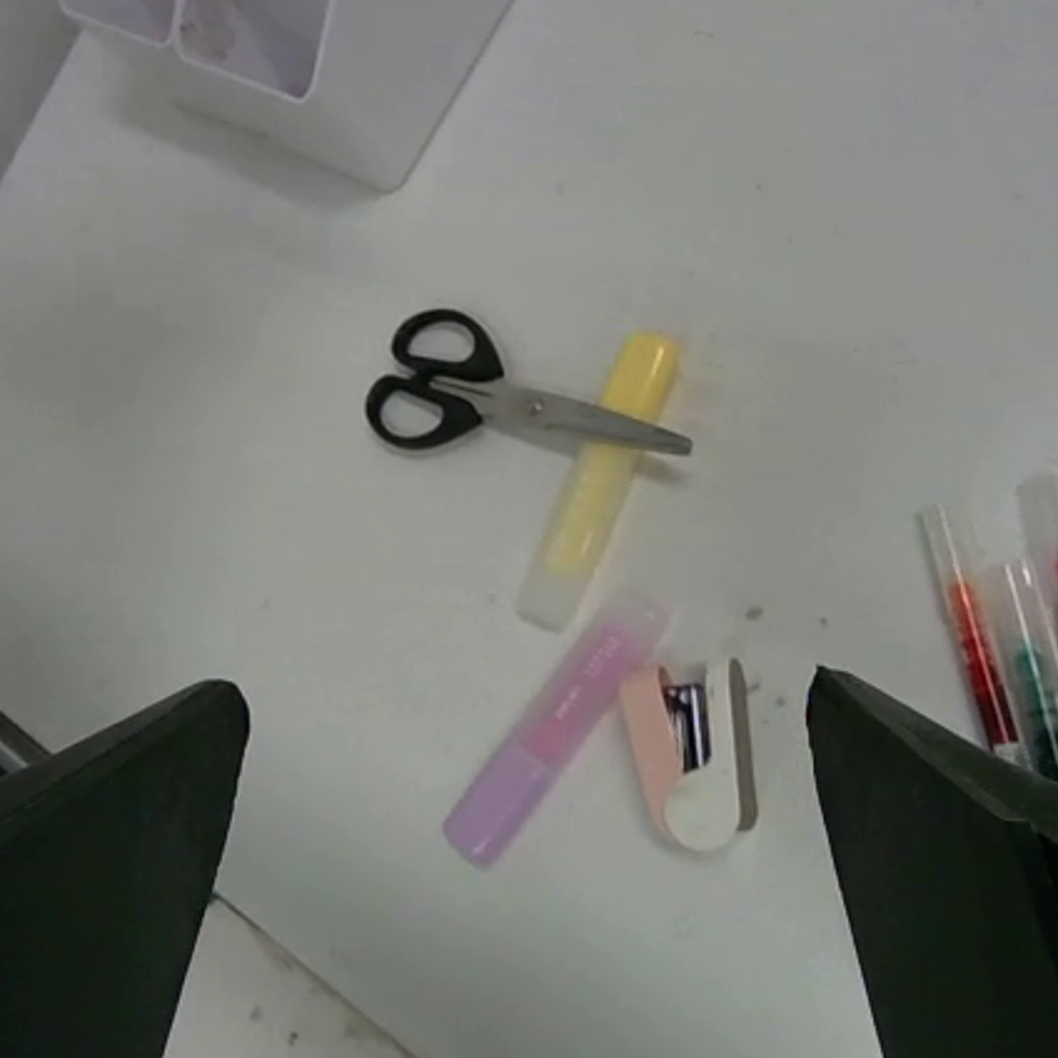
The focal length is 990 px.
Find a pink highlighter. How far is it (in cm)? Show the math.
Location: (622, 637)
Edge pixels: (462, 852), (650, 600)
Span in the image = sqrt((650 - 462)^2 + (852 - 600)^2) = 314 px
True span ≈ 11.9 cm
Distance = focal length * true span / span in the image = 990 * 11.9 / 314 = 37.5 cm
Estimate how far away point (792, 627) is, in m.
0.351
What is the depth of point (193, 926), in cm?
12.9
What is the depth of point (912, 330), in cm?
35.8
